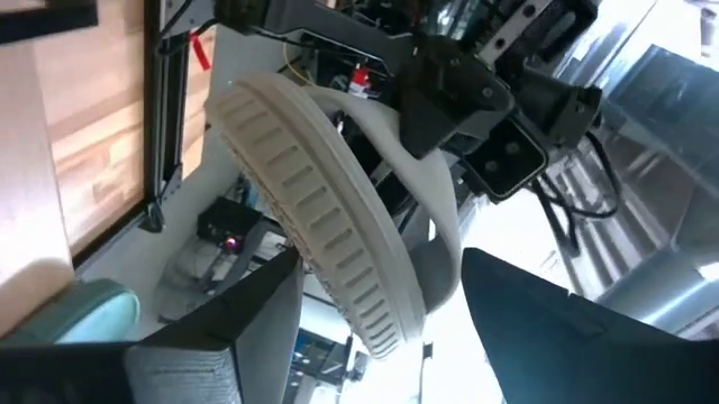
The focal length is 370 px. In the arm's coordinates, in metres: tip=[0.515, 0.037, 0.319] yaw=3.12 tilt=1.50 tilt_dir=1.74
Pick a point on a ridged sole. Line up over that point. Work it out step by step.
Ridged sole: pixel (320, 213)
Where the gripper would land: left of the image
Offset right in the image ≈ 0.008 m
Offset up in the image ≈ 0.008 m
Image right, in the arm's axes = (cos(yaw), sin(yaw)) = (cos(3.12), sin(3.12)) = (-1.000, 0.022)
Image up, in the arm's axes = (-sin(yaw), cos(yaw)) = (-0.022, -1.000)
Move = offset right * image right + offset up * image up = 0.008 * (-1.000, 0.022) + 0.008 * (-0.022, -1.000) = (-0.008, -0.008) m
Goal = tip + move = (0.515, 0.037) + (-0.008, -0.008) = (0.507, 0.029) m
Distance to move = sqrt((-0.008)^2 + (-0.008)^2) = 0.011 m
Lined up to begin with (within 0.02 m)? 0.011 < 0.02, so yes
